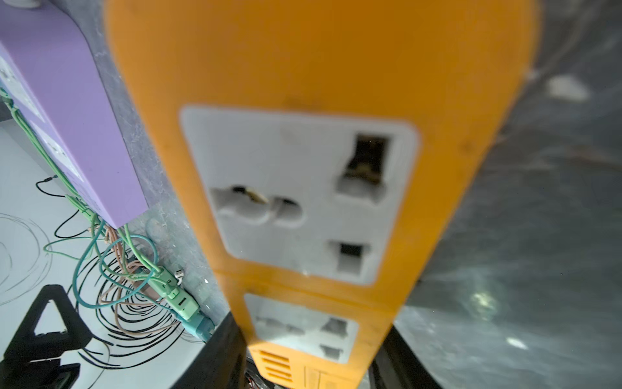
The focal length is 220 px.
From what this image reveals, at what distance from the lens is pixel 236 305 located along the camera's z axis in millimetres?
67

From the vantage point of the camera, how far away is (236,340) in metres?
0.079

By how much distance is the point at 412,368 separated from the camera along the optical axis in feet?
0.198

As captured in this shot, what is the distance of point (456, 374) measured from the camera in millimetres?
100

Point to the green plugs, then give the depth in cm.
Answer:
[182,303], 35.4 cm

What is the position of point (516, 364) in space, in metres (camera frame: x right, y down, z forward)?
(0.077, 0.058, 0.078)

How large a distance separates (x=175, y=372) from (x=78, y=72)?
80.0 cm

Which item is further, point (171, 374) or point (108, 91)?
point (171, 374)

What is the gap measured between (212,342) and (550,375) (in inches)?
4.45

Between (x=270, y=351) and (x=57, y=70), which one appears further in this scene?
(x=57, y=70)

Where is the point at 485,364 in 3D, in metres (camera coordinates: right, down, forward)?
(0.072, 0.064, 0.086)

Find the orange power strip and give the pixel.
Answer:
(303,60)

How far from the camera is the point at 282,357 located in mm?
84

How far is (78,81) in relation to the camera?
0.405ft

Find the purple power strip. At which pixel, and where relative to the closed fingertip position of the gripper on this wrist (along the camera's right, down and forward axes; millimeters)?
(67, 117), offset (-146, -94, 40)

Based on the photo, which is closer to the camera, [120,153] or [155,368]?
[120,153]

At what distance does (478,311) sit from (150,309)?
0.808 m

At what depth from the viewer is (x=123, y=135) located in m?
0.156

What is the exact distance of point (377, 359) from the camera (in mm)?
77

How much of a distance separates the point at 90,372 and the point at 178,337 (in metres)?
0.191
